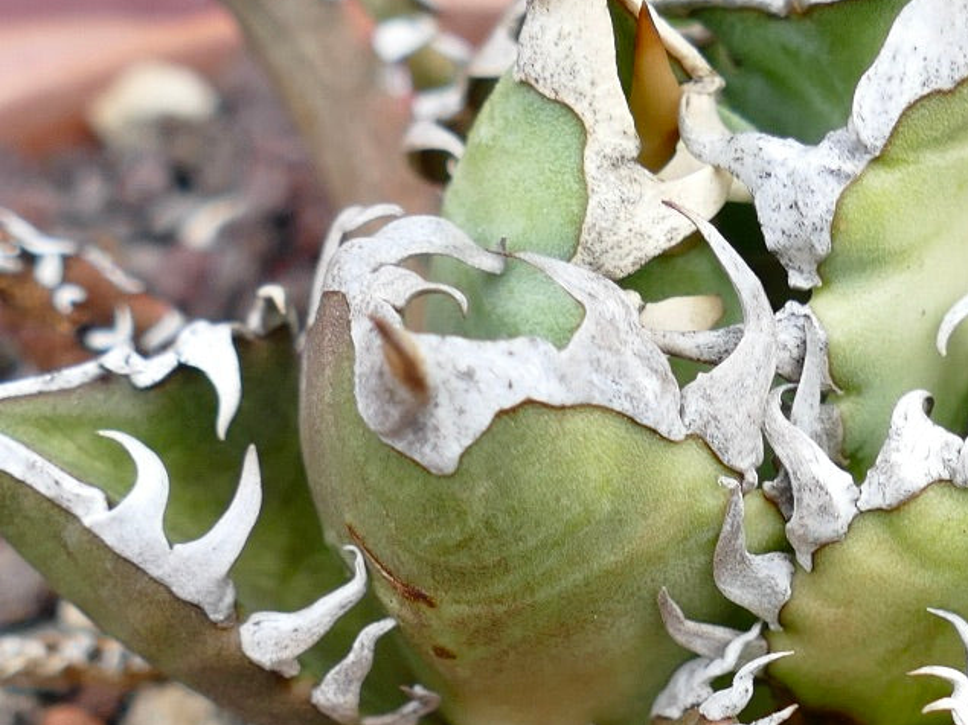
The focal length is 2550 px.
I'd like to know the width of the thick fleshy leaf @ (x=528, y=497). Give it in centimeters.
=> 2.8 cm
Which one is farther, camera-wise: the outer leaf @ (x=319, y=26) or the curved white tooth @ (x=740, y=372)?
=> The outer leaf
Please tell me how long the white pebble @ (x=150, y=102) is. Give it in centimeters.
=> 1.2 cm
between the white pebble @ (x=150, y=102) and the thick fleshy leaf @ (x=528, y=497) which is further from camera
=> The white pebble
